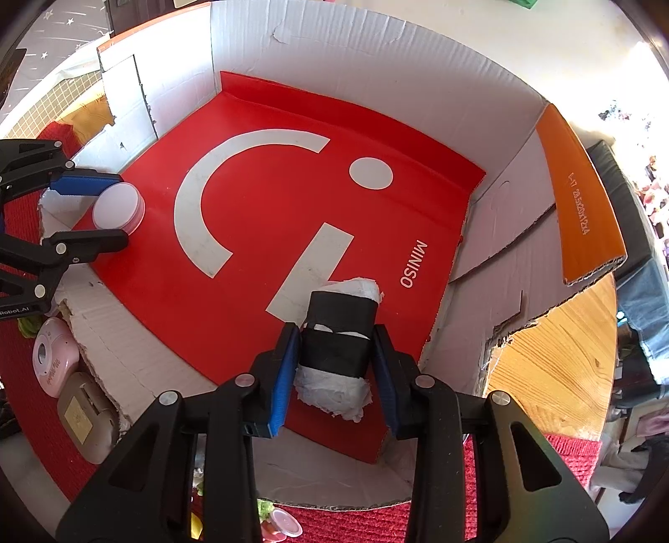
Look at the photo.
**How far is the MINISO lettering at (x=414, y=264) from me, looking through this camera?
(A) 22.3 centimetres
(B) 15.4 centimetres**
B

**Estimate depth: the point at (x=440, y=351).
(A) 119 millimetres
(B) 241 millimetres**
A

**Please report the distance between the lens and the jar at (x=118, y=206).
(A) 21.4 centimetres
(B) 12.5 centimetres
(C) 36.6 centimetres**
B

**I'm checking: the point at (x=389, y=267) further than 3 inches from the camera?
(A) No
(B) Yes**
B

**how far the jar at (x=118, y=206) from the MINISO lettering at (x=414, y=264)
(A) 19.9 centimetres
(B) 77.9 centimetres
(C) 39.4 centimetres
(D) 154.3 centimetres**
A

